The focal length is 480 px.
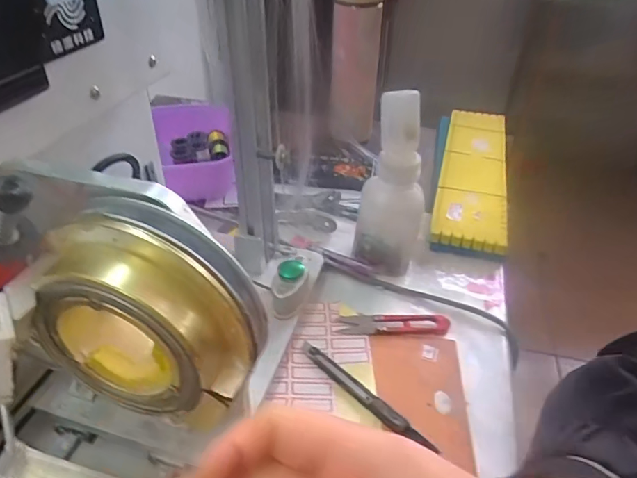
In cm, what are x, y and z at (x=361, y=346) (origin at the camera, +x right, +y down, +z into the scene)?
(3.7, 9.2, 41.0)

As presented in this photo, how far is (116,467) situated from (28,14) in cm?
27.4

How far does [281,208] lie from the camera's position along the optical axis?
1.842 ft

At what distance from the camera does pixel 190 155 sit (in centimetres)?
60.7

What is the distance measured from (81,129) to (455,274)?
0.366 meters

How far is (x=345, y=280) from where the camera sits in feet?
1.568

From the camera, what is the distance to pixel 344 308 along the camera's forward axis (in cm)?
44.3

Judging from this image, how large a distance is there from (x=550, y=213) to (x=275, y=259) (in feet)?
5.563

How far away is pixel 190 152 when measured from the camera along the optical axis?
1.987 ft

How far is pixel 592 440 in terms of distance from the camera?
221 mm

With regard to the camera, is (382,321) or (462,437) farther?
(382,321)

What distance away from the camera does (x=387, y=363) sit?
395mm

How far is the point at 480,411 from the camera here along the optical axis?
1.211 ft

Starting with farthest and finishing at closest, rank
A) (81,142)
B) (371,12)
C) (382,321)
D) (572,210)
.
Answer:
(572,210) > (371,12) > (382,321) > (81,142)

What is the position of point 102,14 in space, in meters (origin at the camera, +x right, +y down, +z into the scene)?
(-0.135, -0.141, 0.300)

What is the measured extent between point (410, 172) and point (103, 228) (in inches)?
11.34

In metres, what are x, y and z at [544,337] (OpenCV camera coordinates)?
(0.946, 0.411, 2.001)

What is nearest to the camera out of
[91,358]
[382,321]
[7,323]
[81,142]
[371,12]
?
[7,323]

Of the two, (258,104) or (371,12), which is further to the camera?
(371,12)

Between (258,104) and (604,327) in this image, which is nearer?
(258,104)

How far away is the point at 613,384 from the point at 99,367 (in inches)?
10.31

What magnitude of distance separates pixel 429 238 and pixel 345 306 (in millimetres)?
131

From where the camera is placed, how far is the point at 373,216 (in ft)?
1.462
